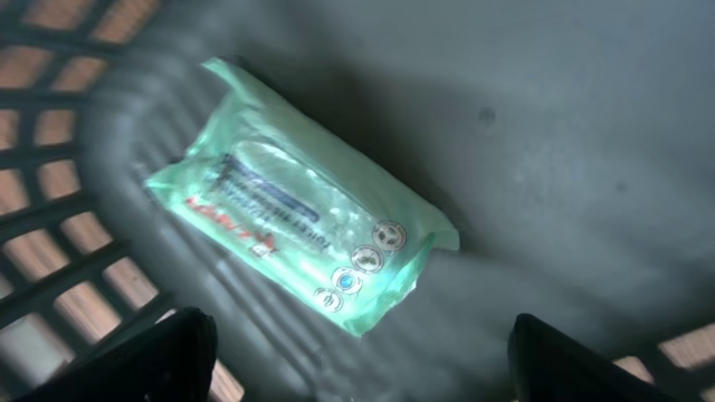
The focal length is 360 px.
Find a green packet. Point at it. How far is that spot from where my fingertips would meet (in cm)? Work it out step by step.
Where the fingertips would meet: at (355, 330), depth ≈ 9.5 cm
Green packet: at (302, 241), depth ≈ 15.8 cm
Forward = object depth - fingertip depth = 15.8 - 9.5 = 6.3 cm
Right of the fingertips ≈ -2.4 cm
Down from the fingertips ≈ -1.7 cm
Distance = sqrt(forward^2 + right^2 + down^2) = sqrt(6.3^2 + (-2.4)^2 + (-1.7)^2) = 7.0 cm
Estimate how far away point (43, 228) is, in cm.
15.9
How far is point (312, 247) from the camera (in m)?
0.16
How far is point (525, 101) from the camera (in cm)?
14.7
